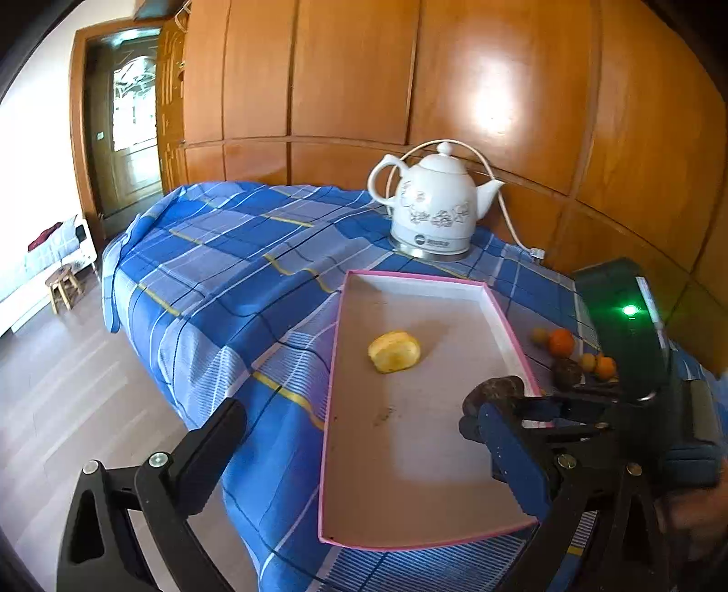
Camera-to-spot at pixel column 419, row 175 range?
40.4 cm
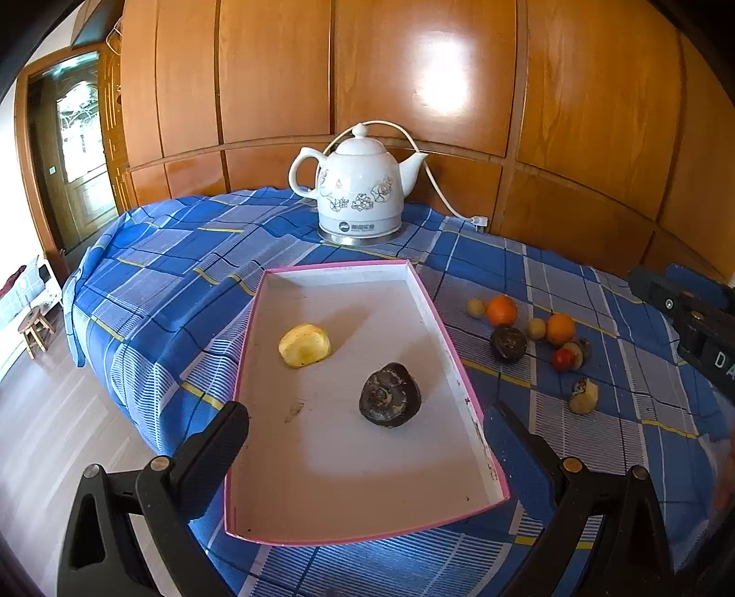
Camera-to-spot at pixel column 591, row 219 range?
42.0 cm
